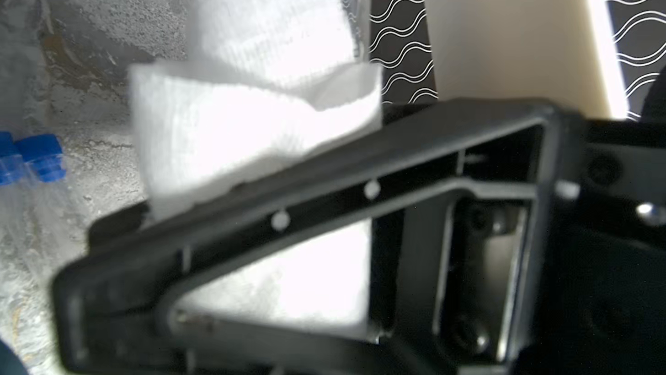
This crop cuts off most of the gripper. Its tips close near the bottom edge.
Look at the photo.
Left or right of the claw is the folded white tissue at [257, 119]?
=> left
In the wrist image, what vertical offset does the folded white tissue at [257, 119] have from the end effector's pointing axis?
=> up: 0.072 m
